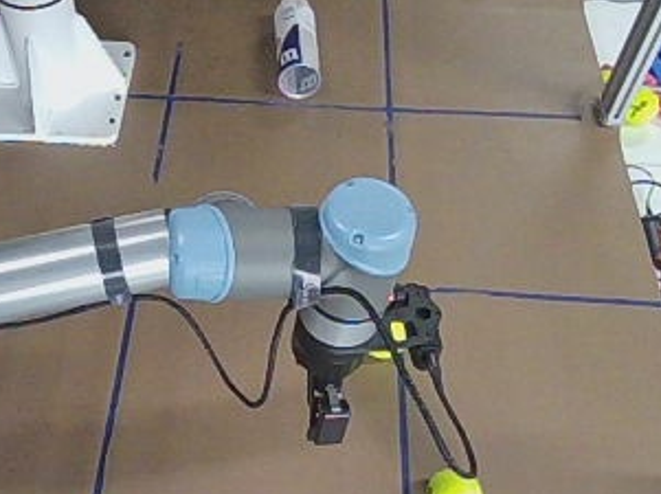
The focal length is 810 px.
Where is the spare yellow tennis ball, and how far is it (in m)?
(642, 108), 1.553 m
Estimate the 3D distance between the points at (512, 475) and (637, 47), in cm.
74.2
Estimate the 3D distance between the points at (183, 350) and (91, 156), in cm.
42.6
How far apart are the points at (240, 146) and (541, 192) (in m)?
0.51
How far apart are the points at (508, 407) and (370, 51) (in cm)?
77.4
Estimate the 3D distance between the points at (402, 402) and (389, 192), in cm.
55.0
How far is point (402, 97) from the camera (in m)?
1.48
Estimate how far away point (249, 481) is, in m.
1.06
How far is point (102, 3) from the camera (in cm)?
163.8
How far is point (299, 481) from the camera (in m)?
1.06
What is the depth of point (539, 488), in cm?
105.4
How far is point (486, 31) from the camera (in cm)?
158.7
